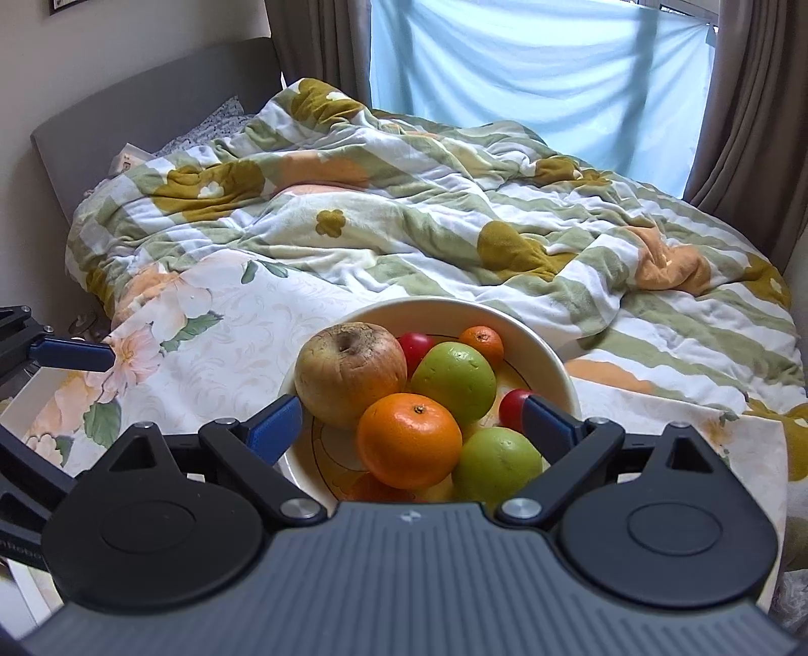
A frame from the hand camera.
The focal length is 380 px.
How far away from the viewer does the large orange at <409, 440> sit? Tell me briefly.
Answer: 176 mm, roughly.
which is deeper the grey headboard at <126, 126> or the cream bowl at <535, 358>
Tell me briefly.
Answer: Farther: the grey headboard
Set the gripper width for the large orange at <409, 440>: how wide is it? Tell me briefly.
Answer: About 56 mm, judging by the image.
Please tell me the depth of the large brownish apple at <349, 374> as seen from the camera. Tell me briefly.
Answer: Maybe 206 mm.
